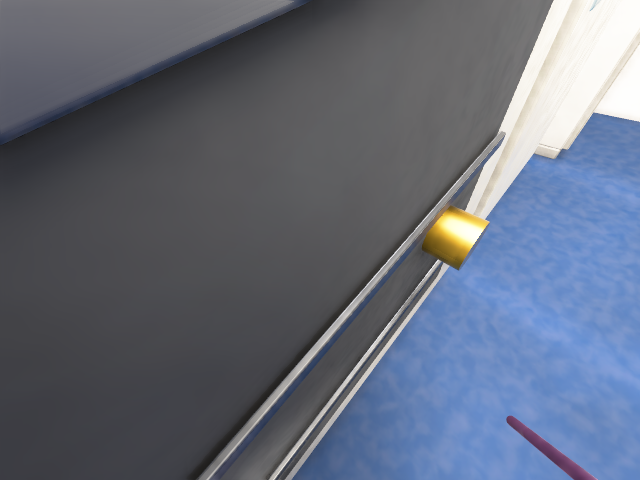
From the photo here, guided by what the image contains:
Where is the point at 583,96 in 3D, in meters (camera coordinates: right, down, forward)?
(1.144, -0.623, 1.166)

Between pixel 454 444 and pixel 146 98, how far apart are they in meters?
1.051

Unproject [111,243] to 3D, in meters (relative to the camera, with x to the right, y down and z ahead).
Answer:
(-0.069, 0.001, 0.089)

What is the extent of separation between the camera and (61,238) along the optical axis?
3.08 inches

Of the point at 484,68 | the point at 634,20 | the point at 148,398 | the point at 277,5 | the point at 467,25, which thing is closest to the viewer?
the point at 277,5

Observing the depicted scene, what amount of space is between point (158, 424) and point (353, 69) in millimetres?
222

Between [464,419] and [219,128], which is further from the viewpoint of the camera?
[464,419]

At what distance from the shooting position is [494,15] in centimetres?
21.8

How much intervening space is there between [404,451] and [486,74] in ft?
3.115

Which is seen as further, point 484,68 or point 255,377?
point 484,68

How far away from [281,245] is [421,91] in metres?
0.148

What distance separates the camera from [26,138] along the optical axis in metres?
0.064

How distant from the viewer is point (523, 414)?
31.61 inches

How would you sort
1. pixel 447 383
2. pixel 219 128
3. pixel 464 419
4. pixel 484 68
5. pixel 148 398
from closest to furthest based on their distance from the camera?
pixel 219 128
pixel 148 398
pixel 484 68
pixel 464 419
pixel 447 383

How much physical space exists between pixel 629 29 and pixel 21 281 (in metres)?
1.686

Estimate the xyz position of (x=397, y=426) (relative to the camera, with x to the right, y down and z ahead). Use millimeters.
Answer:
(239, 576, 829)

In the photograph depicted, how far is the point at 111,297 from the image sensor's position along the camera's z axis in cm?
9.8

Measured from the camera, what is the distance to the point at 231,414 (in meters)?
0.223

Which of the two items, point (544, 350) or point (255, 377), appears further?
point (544, 350)

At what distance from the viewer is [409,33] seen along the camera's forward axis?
149 mm

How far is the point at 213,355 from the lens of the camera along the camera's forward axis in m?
0.163

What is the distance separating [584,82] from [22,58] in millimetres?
1720

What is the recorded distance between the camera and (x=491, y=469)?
0.742 m
